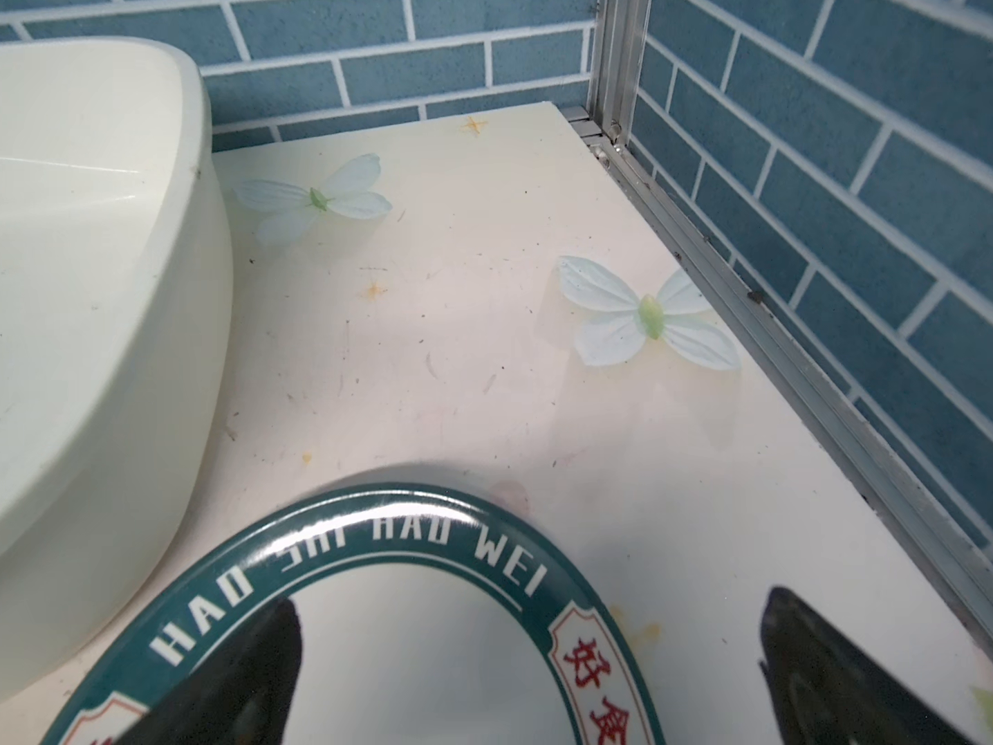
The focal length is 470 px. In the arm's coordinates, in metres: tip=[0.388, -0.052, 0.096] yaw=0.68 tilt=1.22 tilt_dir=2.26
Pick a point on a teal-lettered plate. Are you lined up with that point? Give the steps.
Teal-lettered plate: at (406, 527)
Going straight down, the gripper lands at: (519, 689)
Offset right in the picture ≈ -0.044 m
Offset up in the picture ≈ 0.046 m
Picture right, in the arm's axes = (cos(yaw), sin(yaw)) = (cos(0.68), sin(0.68)) = (0.778, 0.629)
Picture up, in the arm's axes = (-sin(yaw), cos(yaw)) = (-0.629, 0.778)
Move = offset right * picture right + offset up * picture up = -0.044 * (0.778, 0.629) + 0.046 * (-0.629, 0.778) = (-0.063, 0.008) m
New position = tip + move = (0.388, -0.052) + (-0.063, 0.008) = (0.325, -0.044) m
Length of the move = sqrt((-0.063)^2 + 0.008^2) = 0.064 m
Lined up (within 0.02 m)? 0.064 >= 0.02, so no
